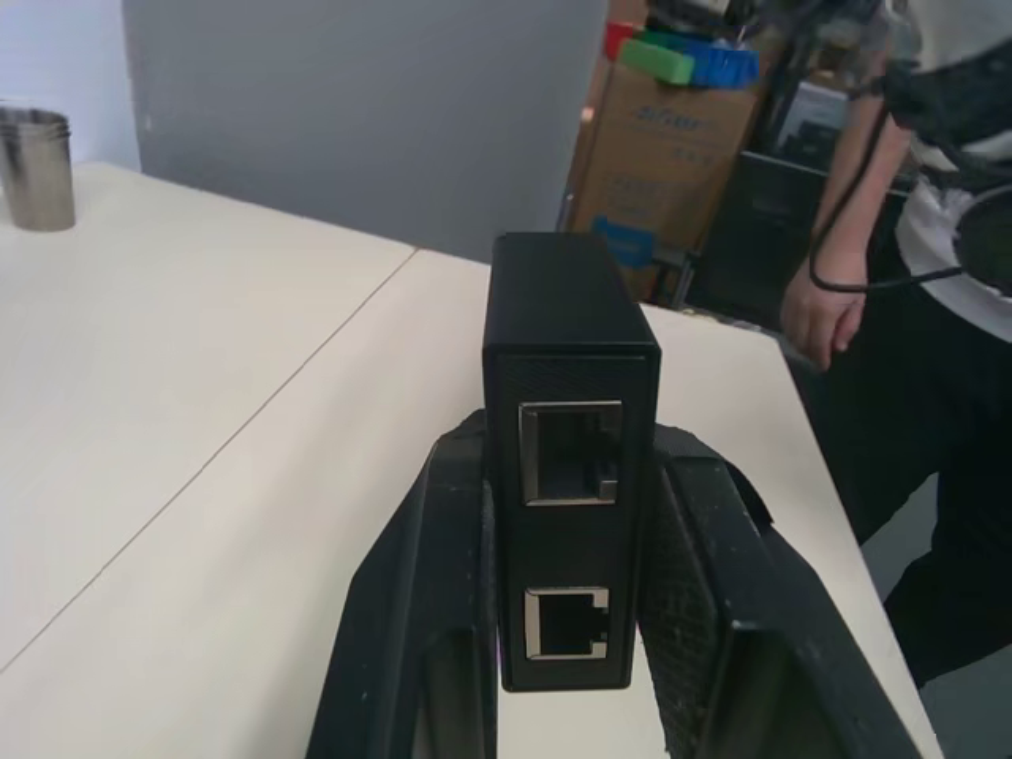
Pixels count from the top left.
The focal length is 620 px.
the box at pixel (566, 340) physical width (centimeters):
2
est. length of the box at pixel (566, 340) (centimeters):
7
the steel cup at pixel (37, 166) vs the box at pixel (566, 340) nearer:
box
